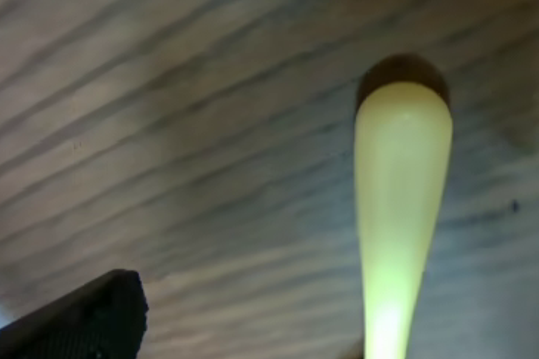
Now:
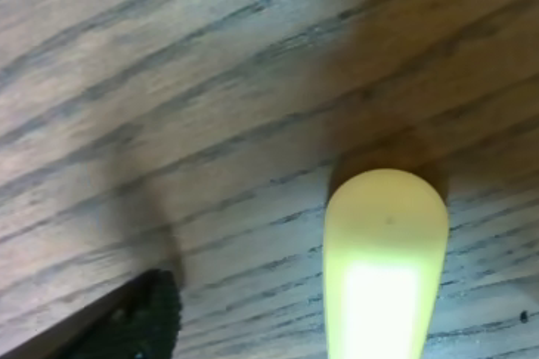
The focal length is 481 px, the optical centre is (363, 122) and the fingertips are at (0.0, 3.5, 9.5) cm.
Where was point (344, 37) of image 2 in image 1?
out of view
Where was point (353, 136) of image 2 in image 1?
[375, 57]
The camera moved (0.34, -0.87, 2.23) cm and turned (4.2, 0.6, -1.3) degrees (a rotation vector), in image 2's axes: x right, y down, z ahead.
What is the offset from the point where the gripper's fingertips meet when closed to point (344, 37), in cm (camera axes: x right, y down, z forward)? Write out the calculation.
In image 1: out of view, so can't triangulate
Estimated depth: about 7.8 cm
Right of the camera = (x - centre x) * depth / focal length = (344 - 363) * 7.8 / 481 = -0.3 cm
Down from the camera = (y - centre y) * depth / focal length = (37 - 122) * 7.8 / 481 = -1.4 cm
From the fingertips = (right, down, depth) - fingertips = (-0.3, -1.4, 7.8) - (0.0, 3.5, 9.5) = (-0.3, -4.9, -1.7) cm
Between the fingers? no
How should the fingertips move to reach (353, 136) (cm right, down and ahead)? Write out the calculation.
In image 1: (375, 57)
Lens distortion: small
With the camera's turn undone = (375, 57) rotated by (-4.2, -0.6, 1.3) degrees = (371, 93)
Parallax in y = 93 - 136 = -43 px
Pixels from centre = 93 - 122 = -29 px
Depth = (focal length * move down - pixels from centre * move ahead) / parallax = (481 * (-0.87) - (-29) * 2.23) / (-43) = (-418.47 - (-64.67)) / (-43) = -353.8 / (-43) = 8.2 cm
Right of the camera = (x - centre x) * depth / focal length = (353 - 363) * 8.2 / 481 = -0.2 cm
Down from the camera = (y - centre y) * depth / focal length = (136 - 122) * 8.2 / 481 = 0.2 cm
From the fingertips = (right, down, depth) - fingertips = (-0.2, 0.2, 8.2) - (0.0, 3.5, 9.5) = (-0.2, -3.3, -1.3) cm
Between the fingers? no
